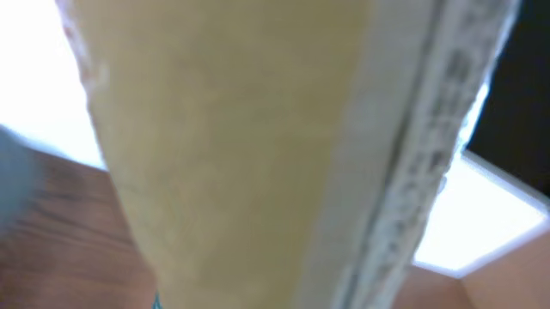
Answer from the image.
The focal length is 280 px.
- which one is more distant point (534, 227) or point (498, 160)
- point (534, 227)
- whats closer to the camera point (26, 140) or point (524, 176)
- point (26, 140)
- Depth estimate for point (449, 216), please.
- approximately 30.4 inches
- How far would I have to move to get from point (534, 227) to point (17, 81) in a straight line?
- approximately 51.5 inches
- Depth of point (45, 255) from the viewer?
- approximately 16.2 inches
